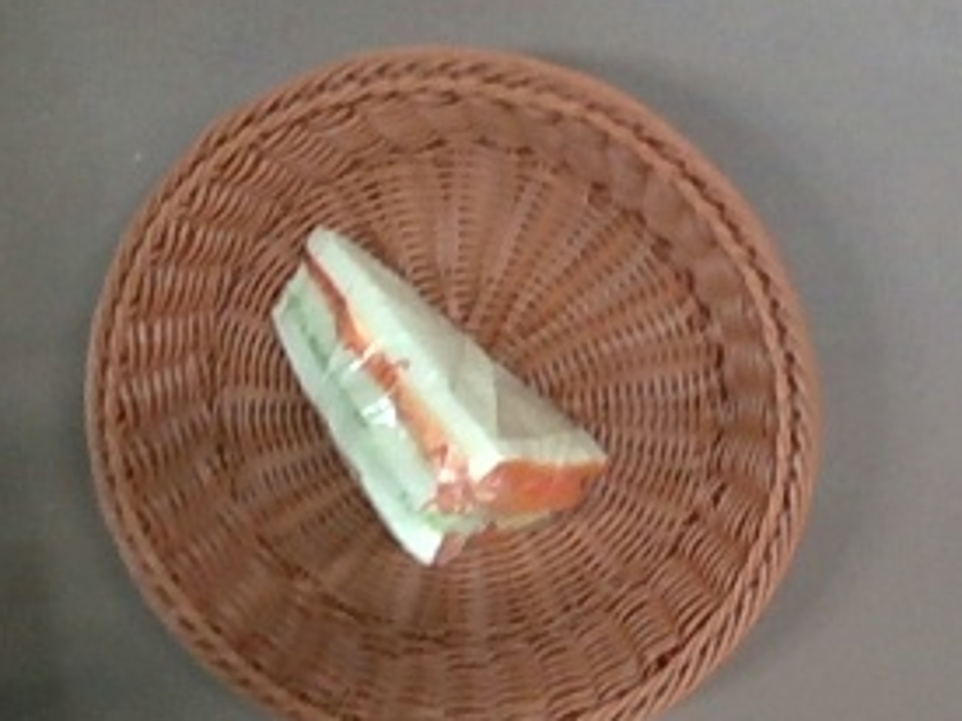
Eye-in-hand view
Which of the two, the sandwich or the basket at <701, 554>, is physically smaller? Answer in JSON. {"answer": "sandwich"}
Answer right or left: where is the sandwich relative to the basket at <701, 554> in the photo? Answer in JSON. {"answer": "left"}
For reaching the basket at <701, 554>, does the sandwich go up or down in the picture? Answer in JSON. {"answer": "down"}
